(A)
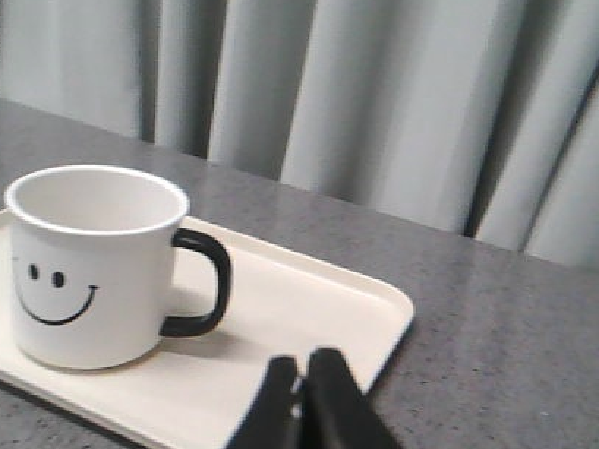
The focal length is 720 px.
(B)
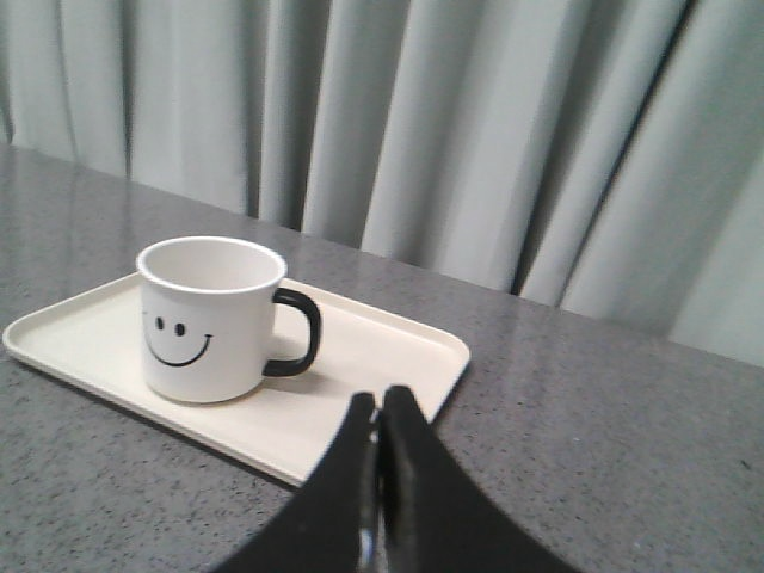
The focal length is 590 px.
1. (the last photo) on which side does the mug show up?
Left.
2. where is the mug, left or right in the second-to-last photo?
Left.
